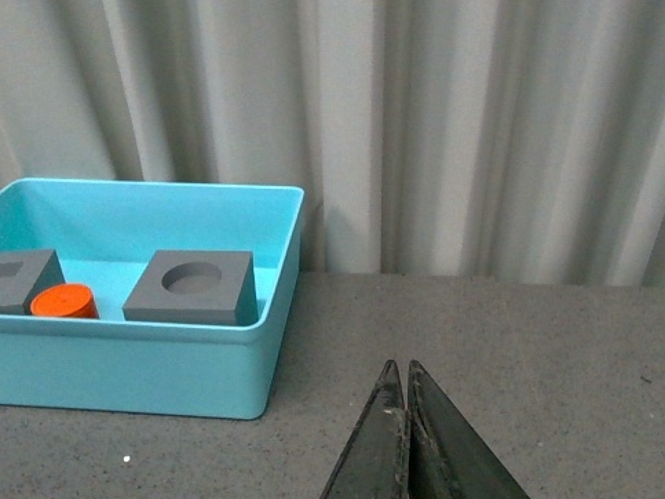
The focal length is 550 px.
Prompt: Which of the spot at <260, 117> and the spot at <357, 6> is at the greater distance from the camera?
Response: The spot at <260, 117>.

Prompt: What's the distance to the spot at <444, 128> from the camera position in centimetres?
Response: 55.9 cm.

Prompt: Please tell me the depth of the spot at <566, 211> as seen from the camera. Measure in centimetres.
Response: 58.4 cm.

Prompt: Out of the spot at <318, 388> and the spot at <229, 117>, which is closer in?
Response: The spot at <318, 388>.

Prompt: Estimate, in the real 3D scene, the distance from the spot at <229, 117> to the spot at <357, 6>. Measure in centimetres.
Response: 16.9 cm.

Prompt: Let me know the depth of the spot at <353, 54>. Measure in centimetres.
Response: 50.6 cm.

